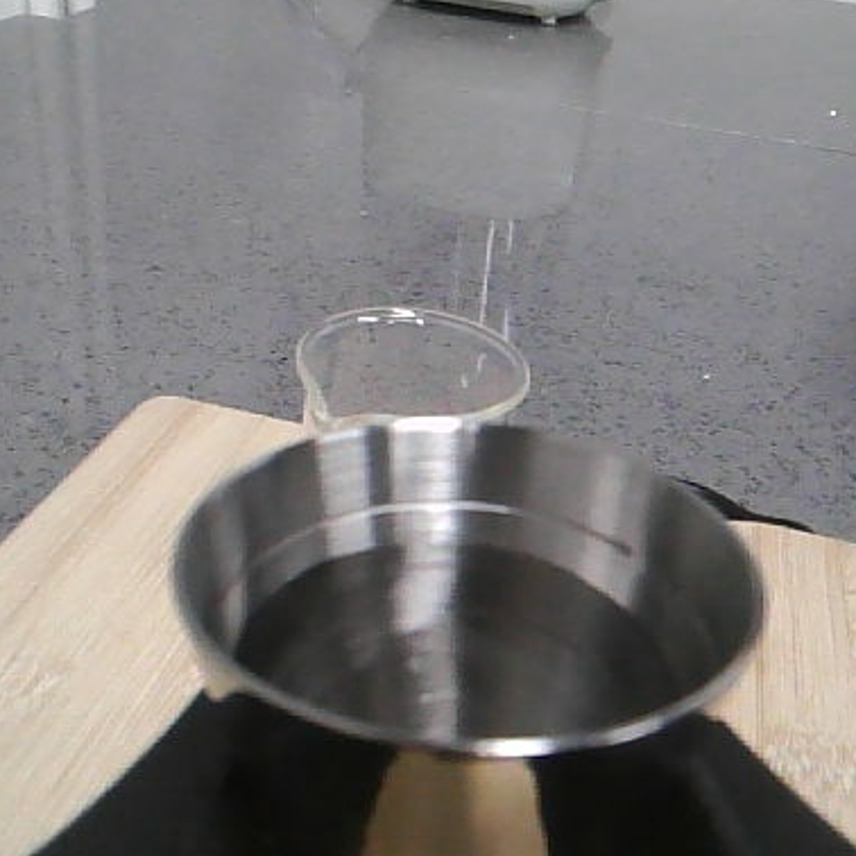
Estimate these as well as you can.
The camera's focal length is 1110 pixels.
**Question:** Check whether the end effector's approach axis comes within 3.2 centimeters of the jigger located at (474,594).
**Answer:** yep

